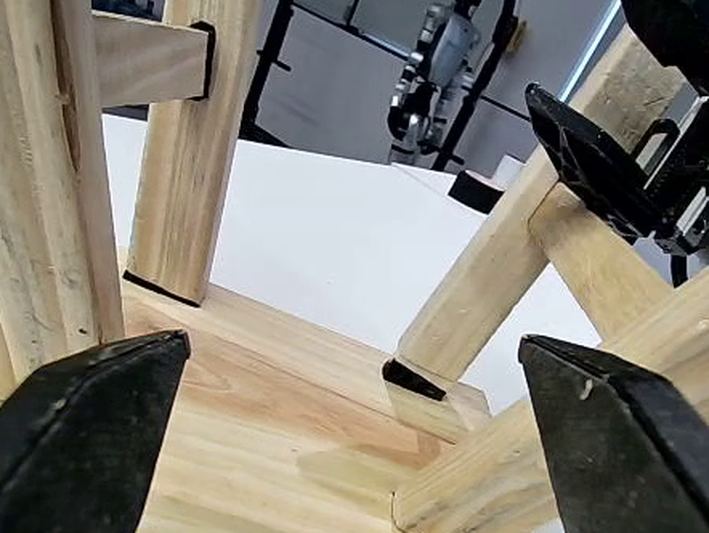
depth order the point at (82, 384) vs the point at (507, 415) - farther = The point at (507, 415)
camera depth of the point at (175, 328) = 9.2 inches
d(the point at (679, 305), the point at (215, 217)) = 7.8 inches
additional distance the point at (215, 217) beyond the point at (28, 240) = 4.7 inches
farther from viewpoint the point at (154, 275) vs the point at (679, 305) = The point at (154, 275)
3D dist the point at (154, 275) to the point at (82, 384) = 7.8 inches
3D dist the point at (28, 240) to the point at (175, 328) = 4.5 inches
